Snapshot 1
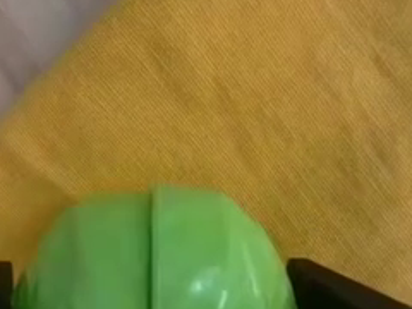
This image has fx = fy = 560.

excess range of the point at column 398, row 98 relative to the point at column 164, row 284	27 mm.
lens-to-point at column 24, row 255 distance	114 mm.
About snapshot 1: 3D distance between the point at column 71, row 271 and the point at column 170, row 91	41 mm.
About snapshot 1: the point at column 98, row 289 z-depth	84 mm.
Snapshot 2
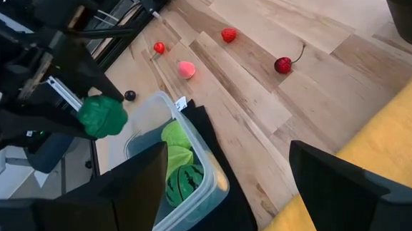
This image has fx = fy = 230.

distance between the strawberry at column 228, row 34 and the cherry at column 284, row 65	133 mm.
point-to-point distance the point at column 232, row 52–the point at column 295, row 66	122 mm.
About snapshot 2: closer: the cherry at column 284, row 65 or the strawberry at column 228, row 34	The cherry.
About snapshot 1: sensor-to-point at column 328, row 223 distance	115 mm.
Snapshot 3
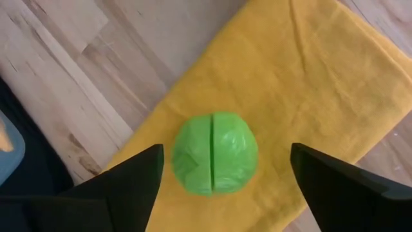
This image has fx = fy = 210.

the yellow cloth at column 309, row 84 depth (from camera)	127 mm.
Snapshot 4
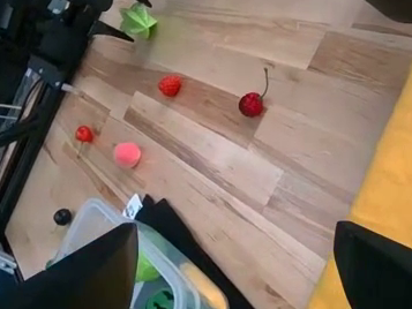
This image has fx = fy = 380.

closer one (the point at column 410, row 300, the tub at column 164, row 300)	The point at column 410, row 300.
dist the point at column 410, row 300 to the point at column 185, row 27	461 mm.
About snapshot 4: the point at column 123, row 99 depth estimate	541 mm.
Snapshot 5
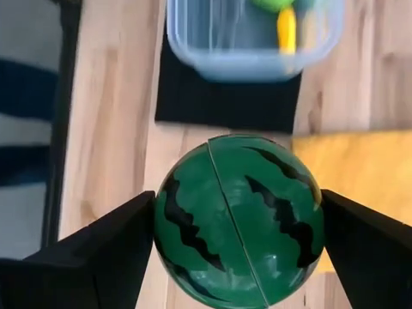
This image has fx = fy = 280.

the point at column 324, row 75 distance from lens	269 mm.
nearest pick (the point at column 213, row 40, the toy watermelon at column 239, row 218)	The toy watermelon at column 239, row 218.
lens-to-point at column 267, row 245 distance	78 mm.
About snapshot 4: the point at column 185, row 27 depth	486 mm.
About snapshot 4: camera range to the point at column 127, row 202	462 mm.
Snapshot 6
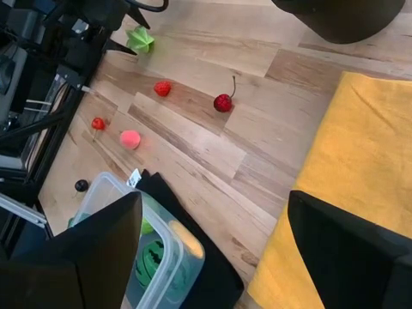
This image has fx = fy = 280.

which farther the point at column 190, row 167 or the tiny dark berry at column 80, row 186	The tiny dark berry at column 80, row 186.
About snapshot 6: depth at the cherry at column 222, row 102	350 mm.
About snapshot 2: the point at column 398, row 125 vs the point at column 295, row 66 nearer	The point at column 398, row 125.
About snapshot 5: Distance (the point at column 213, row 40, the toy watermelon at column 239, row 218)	246 mm.
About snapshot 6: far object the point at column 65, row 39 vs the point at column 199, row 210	The point at column 65, row 39.
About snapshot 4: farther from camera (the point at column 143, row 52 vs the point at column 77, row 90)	The point at column 77, row 90.
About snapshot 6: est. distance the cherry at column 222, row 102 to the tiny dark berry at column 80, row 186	339 mm.
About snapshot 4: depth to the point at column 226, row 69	410 mm.
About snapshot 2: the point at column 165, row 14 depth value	601 mm.
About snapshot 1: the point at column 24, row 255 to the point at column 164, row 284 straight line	44 mm.
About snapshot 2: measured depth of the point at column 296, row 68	316 mm.
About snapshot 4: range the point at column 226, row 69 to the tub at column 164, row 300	245 mm.
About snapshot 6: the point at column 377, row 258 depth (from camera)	63 mm.
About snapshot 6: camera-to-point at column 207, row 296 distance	298 mm.
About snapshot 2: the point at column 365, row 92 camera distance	254 mm.
